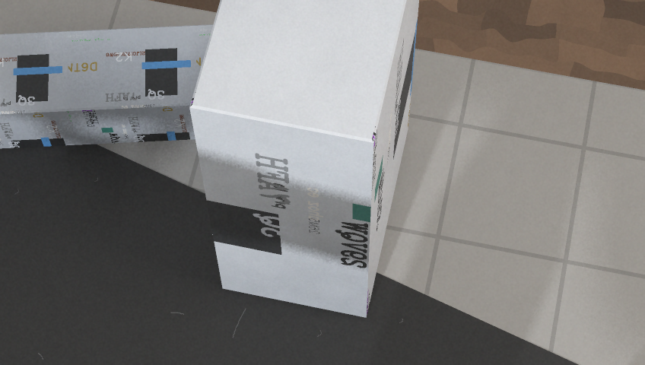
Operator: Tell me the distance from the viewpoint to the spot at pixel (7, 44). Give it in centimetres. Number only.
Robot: 72
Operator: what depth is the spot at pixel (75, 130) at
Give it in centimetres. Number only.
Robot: 72
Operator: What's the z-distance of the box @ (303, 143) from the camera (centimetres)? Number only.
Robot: 55
